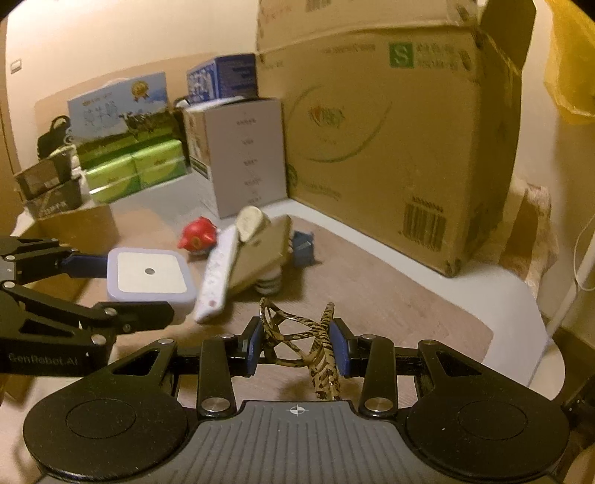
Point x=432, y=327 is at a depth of 23.4 cm.
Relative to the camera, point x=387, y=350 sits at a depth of 8.5 cm.
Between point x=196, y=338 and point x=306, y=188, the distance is 29.5 cm.
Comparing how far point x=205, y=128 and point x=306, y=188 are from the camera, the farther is point x=306, y=188.
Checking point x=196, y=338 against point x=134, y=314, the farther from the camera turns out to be point x=196, y=338.
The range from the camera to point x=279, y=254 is 25.2 cm.
